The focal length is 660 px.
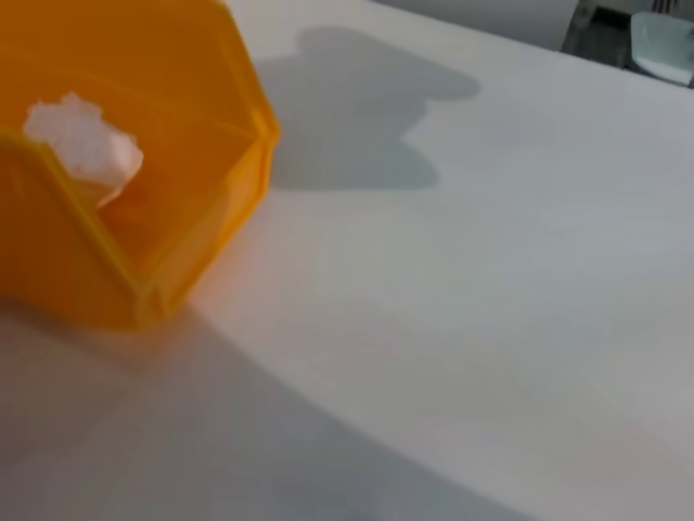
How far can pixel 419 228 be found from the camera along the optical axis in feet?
1.376

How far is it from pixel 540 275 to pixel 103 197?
0.259m

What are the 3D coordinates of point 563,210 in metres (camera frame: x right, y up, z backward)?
(0.152, 0.036, -0.451)

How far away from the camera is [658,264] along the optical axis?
16.66 inches

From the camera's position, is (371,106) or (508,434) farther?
(371,106)

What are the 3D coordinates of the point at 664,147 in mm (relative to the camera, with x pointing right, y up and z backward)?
(254, 91, -521)

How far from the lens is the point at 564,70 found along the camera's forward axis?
0.591 meters

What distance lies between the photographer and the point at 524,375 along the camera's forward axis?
0.348 m

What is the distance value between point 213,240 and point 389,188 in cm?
15.5

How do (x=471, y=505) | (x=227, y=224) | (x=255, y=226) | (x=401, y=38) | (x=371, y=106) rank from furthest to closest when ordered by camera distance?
(x=401, y=38), (x=371, y=106), (x=255, y=226), (x=227, y=224), (x=471, y=505)

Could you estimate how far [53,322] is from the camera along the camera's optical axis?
33.6cm

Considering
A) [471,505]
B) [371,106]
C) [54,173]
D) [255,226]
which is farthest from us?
[371,106]

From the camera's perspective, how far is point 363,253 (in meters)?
0.398

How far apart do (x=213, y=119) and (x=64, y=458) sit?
188 mm

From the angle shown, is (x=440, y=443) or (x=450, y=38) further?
(x=450, y=38)

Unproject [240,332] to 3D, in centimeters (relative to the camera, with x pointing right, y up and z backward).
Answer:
(-5.2, -3.6, -34.5)

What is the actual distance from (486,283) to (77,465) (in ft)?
0.781

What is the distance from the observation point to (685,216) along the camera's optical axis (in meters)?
0.461

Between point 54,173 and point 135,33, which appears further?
point 135,33

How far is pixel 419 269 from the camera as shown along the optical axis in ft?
1.292

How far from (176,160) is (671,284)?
1.016 feet

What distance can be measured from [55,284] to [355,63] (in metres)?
0.337

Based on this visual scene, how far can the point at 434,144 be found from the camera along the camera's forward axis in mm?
486
